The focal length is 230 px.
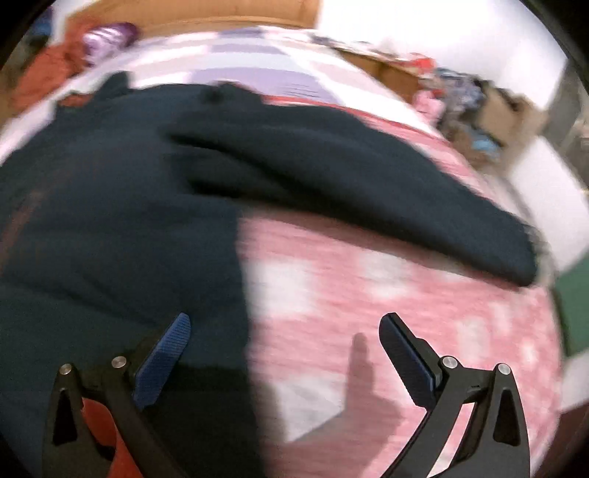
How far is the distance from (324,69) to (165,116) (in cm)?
62.3

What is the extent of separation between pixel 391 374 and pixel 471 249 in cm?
14.7

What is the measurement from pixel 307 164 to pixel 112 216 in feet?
0.444

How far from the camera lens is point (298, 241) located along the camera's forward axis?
17.2 centimetres

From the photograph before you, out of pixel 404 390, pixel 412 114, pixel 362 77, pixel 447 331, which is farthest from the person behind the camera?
pixel 362 77

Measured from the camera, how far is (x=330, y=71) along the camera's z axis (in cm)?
56.2

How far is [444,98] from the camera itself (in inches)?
57.90

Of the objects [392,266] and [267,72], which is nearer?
[392,266]

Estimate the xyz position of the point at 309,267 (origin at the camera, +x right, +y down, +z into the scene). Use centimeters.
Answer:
(1.5, 1.3, 16.2)

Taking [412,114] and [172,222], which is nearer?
[172,222]

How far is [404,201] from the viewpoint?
0.536 feet

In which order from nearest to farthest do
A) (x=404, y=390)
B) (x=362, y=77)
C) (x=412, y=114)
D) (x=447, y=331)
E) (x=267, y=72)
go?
(x=404, y=390) → (x=447, y=331) → (x=267, y=72) → (x=412, y=114) → (x=362, y=77)

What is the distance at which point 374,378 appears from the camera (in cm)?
12.3

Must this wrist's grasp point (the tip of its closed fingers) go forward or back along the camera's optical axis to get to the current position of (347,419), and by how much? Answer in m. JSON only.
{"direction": "back", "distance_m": 0.023}

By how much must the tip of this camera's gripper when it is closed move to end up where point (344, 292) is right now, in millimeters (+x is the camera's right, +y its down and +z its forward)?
(38, -6, 26)

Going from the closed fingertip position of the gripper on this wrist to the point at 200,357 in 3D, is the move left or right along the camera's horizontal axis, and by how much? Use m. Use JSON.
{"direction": "left", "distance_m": 0.045}

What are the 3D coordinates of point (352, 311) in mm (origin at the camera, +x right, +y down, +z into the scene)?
(43, 43, 148)

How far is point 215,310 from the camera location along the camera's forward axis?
0.114 metres

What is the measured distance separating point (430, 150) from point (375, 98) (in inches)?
9.79

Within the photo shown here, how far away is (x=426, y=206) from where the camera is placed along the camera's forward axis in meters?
0.171

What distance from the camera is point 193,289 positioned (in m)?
0.113

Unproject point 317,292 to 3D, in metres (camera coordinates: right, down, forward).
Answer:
(0.020, 0.029, 0.152)

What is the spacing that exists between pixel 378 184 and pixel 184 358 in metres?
0.172

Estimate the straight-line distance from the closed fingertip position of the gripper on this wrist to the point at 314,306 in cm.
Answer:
2.3

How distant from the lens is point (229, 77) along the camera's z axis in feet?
1.242

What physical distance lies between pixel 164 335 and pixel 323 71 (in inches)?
30.18

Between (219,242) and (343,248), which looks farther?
(343,248)
